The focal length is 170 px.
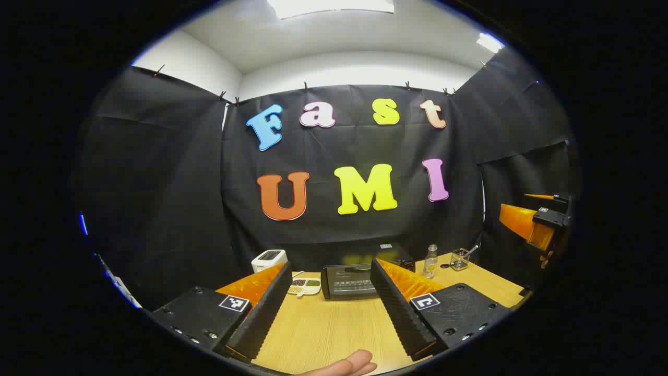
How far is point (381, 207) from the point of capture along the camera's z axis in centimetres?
88.1

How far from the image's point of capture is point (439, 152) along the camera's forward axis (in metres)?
0.841

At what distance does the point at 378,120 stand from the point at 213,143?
3.416ft

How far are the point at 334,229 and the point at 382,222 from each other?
0.890 feet

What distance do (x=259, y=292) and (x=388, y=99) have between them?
1.249 metres

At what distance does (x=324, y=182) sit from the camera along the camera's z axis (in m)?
0.904

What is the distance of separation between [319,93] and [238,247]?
49.06 inches

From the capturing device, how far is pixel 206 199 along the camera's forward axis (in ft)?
2.398

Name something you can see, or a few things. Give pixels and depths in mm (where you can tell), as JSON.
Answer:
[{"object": "black electric oven", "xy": [347, 279], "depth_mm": 502}, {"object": "small bottle", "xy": [430, 261], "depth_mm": 529}, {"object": "wooden table", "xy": [323, 329]}, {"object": "glass cup", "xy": [459, 258]}, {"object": "white toaster", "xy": [269, 259], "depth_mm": 627}]

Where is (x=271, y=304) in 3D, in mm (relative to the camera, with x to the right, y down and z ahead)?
(-39, 83, 79)

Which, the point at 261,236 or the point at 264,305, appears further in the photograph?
the point at 261,236

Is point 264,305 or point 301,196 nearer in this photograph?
point 264,305

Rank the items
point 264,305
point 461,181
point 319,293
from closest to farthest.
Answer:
point 264,305, point 319,293, point 461,181

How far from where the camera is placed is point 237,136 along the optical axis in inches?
35.73

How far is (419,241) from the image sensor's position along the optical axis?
83.4cm

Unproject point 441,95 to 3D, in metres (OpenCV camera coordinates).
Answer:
(0.814, -0.803, 0.841)

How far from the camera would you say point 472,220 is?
800 mm

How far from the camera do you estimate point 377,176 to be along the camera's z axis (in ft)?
2.950
